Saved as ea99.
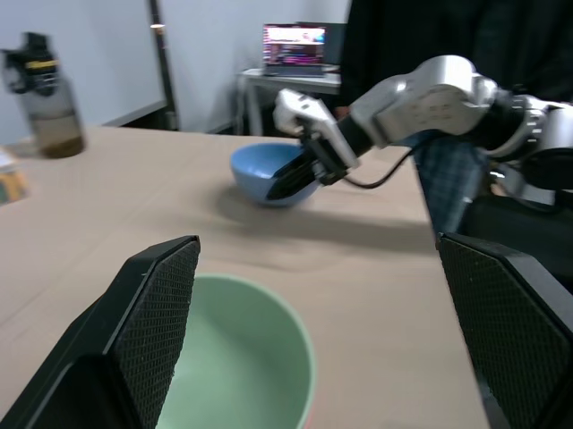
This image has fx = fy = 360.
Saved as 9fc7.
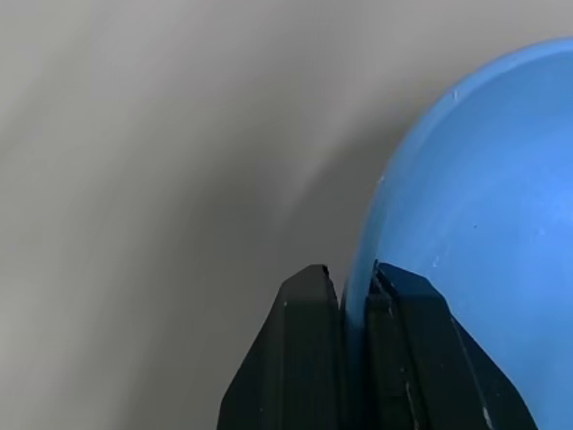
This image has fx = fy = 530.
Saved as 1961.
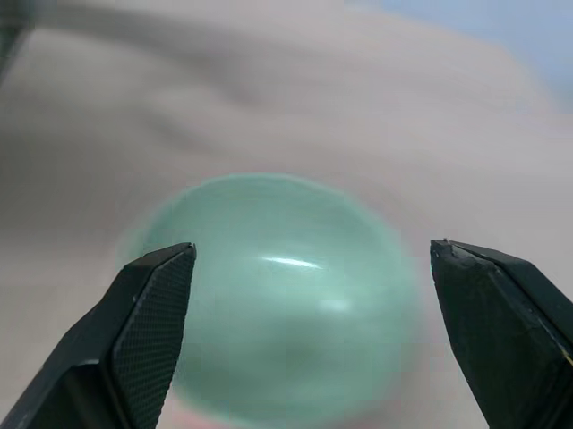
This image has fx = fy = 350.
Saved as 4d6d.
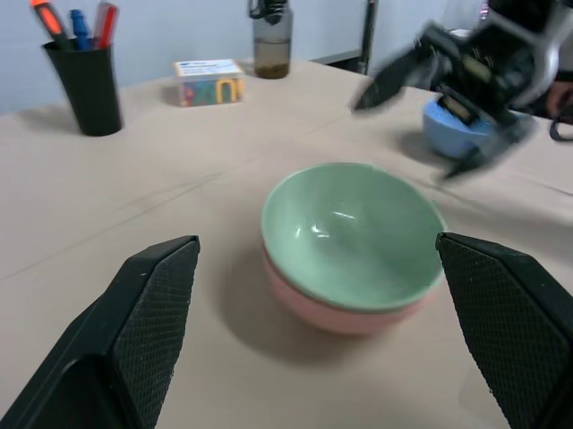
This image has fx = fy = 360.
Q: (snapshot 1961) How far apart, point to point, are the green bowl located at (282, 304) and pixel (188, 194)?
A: approx 8.7 cm
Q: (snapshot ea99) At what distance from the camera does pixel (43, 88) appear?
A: Maybe 60.6 cm.
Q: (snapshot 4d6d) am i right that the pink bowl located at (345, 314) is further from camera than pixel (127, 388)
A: yep
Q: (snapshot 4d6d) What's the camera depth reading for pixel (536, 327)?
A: Around 6.3 cm.
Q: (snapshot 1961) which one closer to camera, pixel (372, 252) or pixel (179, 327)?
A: Looks like pixel (179, 327).
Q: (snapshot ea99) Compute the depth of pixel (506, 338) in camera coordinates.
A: That's 7.2 cm.
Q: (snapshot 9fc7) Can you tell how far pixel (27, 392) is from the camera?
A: Estimated at 12.3 cm.
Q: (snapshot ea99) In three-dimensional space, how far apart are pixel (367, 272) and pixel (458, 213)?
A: It's about 69.5 cm.
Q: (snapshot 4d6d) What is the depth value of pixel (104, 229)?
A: That's 35.6 cm.
